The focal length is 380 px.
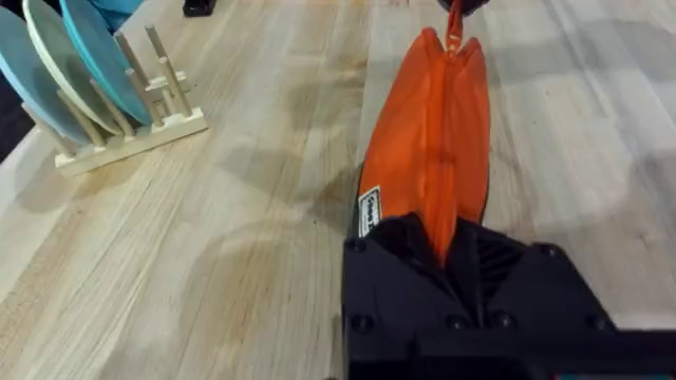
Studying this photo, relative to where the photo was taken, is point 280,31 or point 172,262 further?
point 280,31

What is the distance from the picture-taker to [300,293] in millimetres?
256

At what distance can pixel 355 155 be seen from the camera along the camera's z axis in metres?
0.333

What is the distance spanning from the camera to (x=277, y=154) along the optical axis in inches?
13.29

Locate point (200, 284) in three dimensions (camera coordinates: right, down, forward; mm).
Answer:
(-92, 62, 263)

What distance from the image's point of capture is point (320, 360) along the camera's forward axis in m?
0.230

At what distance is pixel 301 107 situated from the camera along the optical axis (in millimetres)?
377

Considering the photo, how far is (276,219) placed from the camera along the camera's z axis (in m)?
0.295

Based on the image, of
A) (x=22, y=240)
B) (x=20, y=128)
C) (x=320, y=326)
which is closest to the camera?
(x=320, y=326)

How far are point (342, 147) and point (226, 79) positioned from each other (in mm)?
161

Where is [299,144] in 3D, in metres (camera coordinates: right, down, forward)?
(-0.032, -0.044, 0.344)

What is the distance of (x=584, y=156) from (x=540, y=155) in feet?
0.119

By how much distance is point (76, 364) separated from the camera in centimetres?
23.3

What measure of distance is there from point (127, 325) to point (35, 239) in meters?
0.114

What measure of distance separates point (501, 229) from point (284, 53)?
0.985ft

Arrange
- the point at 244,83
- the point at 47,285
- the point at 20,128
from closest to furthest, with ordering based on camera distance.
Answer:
the point at 47,285, the point at 244,83, the point at 20,128

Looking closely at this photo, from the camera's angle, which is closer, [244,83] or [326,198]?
[326,198]

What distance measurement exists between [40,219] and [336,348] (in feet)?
0.831

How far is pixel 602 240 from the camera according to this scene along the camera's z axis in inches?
10.80

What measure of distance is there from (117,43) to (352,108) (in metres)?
0.219

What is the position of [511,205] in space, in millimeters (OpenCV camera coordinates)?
(136, 9, 296)

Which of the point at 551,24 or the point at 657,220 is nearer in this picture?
the point at 657,220

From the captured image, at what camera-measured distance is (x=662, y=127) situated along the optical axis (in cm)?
34.4
